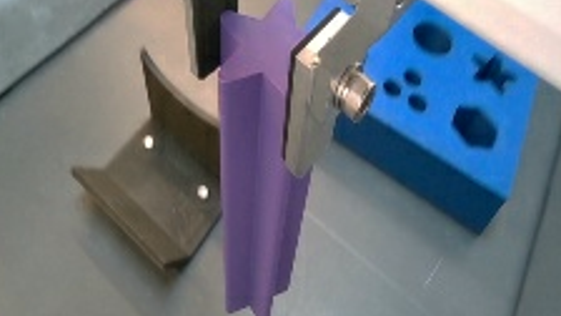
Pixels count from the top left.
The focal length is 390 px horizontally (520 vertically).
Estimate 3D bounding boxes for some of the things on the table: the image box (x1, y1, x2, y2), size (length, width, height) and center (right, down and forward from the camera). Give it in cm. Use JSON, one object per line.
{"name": "black plastic bracket", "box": [73, 50, 220, 268], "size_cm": [11.8, 10.7, 5.3], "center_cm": [-11.5, 1.7, 35.9]}

